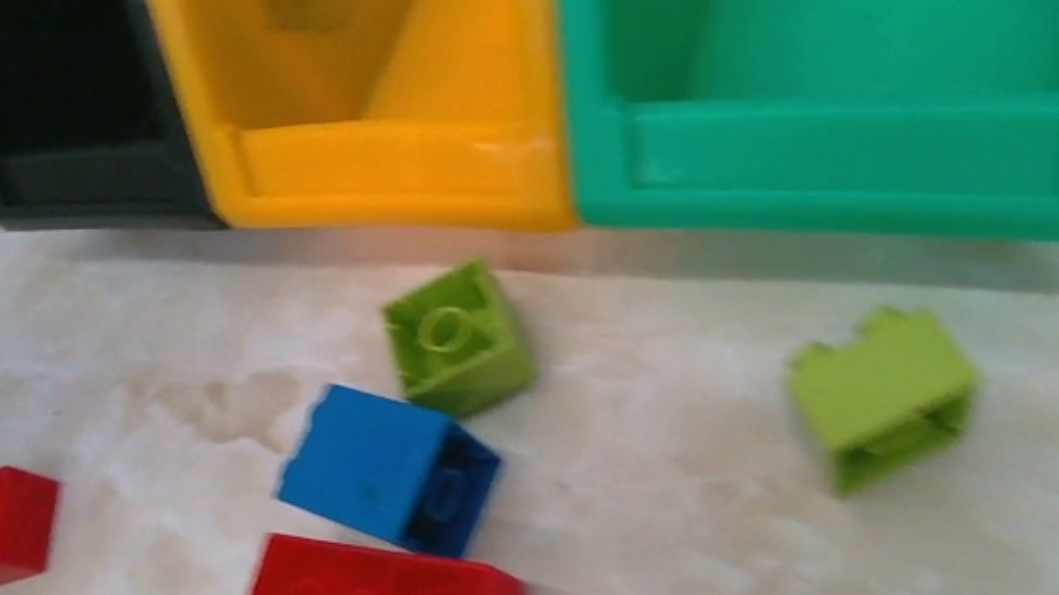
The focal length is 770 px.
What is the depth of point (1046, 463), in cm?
16.1
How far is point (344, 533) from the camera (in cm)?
21.2
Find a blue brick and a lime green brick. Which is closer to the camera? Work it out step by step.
Blue brick: at (379, 465), depth ≈ 17.9 cm
Lime green brick: at (453, 329), depth ≈ 20.8 cm
Compare the depths: 17.9 < 20.8
Closer: blue brick
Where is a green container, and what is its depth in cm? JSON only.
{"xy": [834, 70], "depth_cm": 21.8}
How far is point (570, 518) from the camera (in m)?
0.192
